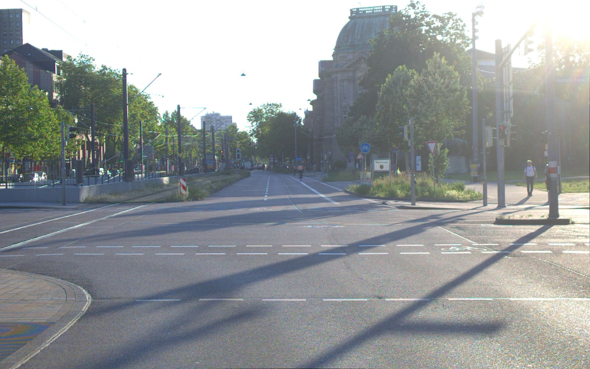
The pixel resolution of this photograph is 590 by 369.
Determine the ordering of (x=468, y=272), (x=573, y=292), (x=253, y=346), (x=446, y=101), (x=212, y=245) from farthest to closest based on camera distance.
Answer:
(x=446, y=101)
(x=212, y=245)
(x=468, y=272)
(x=573, y=292)
(x=253, y=346)

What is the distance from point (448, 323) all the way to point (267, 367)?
2897mm

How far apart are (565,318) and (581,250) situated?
843 centimetres

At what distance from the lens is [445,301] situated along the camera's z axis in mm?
11862

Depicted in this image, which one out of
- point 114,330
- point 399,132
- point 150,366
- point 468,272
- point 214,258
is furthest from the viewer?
point 399,132

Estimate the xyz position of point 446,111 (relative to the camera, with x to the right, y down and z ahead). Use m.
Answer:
(8.00, -3.58, 55.07)

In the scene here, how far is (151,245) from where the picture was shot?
20.2 metres

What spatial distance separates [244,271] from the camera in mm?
15316

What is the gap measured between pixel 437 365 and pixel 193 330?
265cm

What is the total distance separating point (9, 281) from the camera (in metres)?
13.8

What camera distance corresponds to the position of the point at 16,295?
1226 centimetres

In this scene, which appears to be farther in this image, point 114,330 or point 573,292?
point 573,292

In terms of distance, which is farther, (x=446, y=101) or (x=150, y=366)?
(x=446, y=101)

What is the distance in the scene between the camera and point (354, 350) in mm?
8833

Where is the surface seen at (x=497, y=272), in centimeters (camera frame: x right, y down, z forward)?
(290, 130, 1495)

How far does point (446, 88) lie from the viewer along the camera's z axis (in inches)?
2171

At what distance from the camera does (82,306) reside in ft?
37.9

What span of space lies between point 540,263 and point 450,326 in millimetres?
6521

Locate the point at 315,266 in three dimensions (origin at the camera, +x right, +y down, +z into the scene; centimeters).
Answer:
(34, 129, 1603)

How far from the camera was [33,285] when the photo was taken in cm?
1335

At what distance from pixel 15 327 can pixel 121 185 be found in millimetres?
44400

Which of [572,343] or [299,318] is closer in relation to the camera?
[572,343]

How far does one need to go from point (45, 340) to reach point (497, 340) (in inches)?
154
